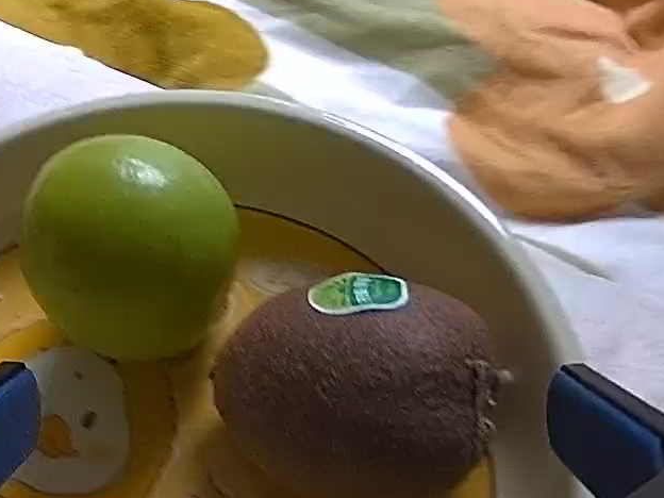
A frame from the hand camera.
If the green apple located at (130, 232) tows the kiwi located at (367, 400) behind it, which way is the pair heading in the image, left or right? left
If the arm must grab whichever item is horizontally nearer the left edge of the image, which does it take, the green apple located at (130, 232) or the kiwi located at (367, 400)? the green apple
